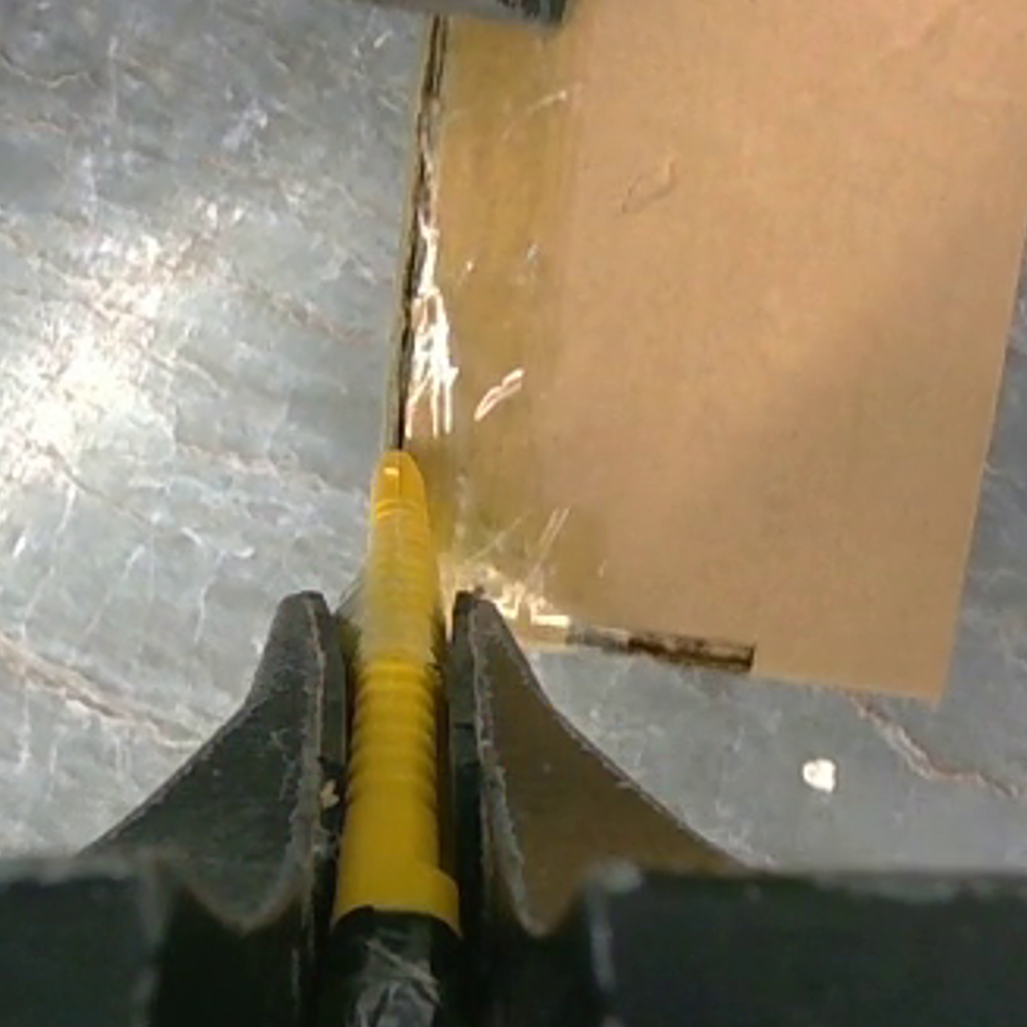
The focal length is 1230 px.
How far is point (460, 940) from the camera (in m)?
0.09
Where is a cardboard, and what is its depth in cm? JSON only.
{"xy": [723, 208], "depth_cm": 18.8}
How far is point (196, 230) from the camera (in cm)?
24.6
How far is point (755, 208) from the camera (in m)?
0.19
